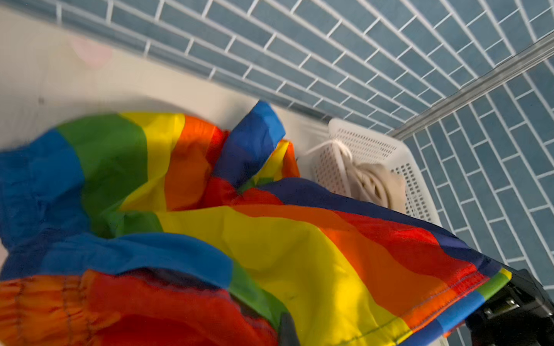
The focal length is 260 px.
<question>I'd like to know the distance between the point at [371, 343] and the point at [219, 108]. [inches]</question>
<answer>17.6 in.</answer>
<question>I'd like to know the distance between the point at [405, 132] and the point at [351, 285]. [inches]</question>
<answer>33.4 in.</answer>
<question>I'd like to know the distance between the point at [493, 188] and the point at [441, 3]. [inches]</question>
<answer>18.6 in.</answer>
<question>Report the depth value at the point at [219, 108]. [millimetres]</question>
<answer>504 mm.</answer>
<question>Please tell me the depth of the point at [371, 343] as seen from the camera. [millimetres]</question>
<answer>139 mm.</answer>
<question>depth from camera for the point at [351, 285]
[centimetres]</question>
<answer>16.3 cm.</answer>
